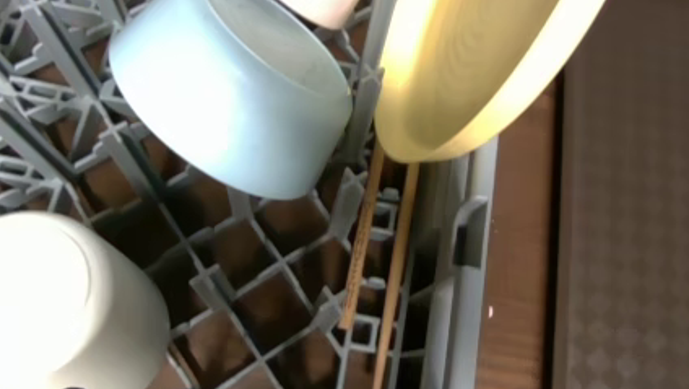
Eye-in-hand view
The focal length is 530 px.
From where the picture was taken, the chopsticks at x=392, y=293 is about 290 mm away.
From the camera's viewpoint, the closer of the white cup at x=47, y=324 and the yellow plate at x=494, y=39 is the white cup.
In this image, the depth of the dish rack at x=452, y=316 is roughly 218 mm.
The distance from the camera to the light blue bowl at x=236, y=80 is 213 mm.
